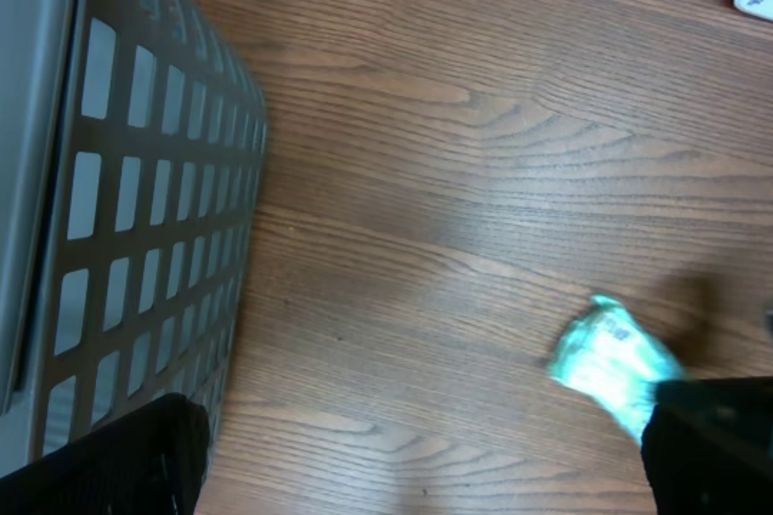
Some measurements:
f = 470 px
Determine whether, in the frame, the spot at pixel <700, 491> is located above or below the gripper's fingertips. below
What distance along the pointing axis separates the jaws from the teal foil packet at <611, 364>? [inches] 8.3
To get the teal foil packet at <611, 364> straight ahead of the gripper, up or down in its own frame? down
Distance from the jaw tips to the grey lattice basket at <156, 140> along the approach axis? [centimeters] 10.2
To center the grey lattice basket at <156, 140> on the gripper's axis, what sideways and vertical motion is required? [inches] 3.8 to the left, 1.4 up
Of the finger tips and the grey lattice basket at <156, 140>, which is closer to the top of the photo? the grey lattice basket at <156, 140>
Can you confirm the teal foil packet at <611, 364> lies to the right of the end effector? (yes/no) yes
